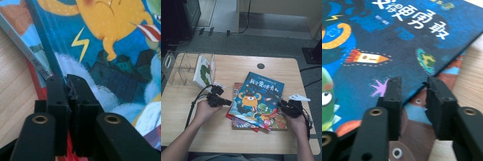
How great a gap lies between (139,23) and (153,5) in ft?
0.123

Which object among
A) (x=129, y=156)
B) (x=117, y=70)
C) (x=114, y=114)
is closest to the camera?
(x=129, y=156)

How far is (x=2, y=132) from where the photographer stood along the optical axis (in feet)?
0.376

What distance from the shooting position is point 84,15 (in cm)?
14.5

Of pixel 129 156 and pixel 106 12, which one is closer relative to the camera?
pixel 129 156

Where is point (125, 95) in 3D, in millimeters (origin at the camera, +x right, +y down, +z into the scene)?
(32, 11, 146)

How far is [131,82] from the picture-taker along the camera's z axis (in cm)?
15.4

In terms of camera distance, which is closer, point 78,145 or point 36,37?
point 78,145

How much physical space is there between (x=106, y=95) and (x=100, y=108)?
5.2 centimetres

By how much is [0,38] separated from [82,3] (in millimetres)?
67

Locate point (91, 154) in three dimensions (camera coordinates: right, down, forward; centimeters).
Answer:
(0.5, 3.3, 8.5)

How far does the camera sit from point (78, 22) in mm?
139

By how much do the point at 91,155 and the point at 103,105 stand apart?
0.050 meters

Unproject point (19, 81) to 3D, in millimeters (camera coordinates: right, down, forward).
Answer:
(-44, 1, 131)

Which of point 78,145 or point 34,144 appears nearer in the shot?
point 34,144

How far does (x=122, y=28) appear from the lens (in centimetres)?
16.6

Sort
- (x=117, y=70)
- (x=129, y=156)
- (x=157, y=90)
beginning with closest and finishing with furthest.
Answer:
1. (x=129, y=156)
2. (x=117, y=70)
3. (x=157, y=90)

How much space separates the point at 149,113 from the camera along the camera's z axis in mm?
156

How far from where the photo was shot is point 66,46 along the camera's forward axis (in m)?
0.127

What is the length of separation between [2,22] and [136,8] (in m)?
0.125

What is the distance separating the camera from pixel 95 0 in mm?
156

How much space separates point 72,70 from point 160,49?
10.3cm

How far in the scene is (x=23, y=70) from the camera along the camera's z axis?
0.135 meters
